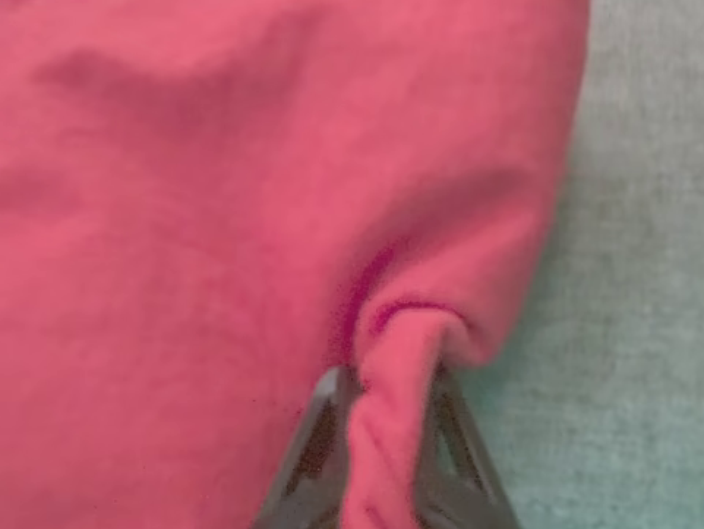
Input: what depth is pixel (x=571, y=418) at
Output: 9.9 cm
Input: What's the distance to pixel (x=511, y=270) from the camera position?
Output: 9.7 cm
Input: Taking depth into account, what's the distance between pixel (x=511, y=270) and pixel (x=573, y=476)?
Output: 2.9 cm
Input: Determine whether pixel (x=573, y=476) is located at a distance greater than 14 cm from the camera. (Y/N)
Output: N
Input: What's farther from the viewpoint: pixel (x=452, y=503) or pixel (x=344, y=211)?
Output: Pixel (x=344, y=211)
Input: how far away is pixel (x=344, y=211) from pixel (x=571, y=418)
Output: 4.3 cm
